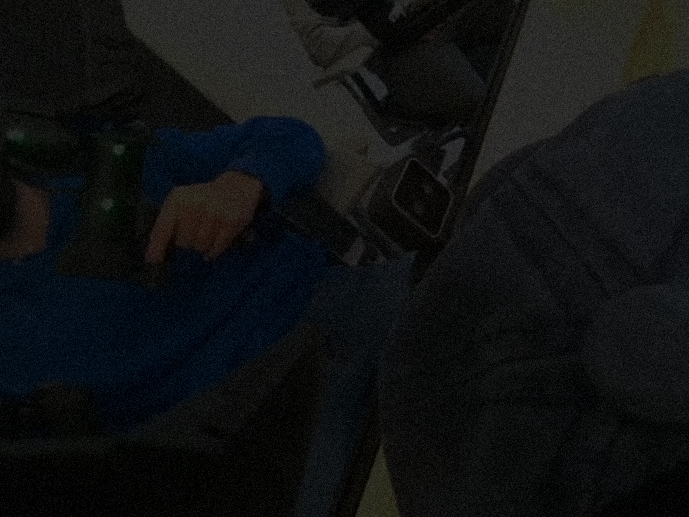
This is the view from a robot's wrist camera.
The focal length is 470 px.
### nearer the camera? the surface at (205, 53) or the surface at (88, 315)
Of the surface at (205, 53) and the surface at (88, 315), the lower depth value goes to the surface at (88, 315).

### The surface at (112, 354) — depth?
The range from the camera to the surface at (112, 354) is 65.0 cm.

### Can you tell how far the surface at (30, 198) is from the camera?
In this image, the depth of the surface at (30, 198) is roughly 70.9 cm.

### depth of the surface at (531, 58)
The scene depth at the surface at (531, 58) is 37.5 cm.

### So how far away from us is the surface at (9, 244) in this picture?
The distance between the camera and the surface at (9, 244) comes out to 69.0 cm.

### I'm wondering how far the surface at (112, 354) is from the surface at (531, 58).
The direct distance between the surface at (531, 58) and the surface at (112, 354) works out to 61.9 cm.

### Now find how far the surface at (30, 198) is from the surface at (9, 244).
Measured point to point, the surface at (9, 244) and the surface at (30, 198) are 7.2 cm apart.

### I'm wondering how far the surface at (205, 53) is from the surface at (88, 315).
Going straight from the surface at (88, 315) to the surface at (205, 53) covers 168.8 cm.

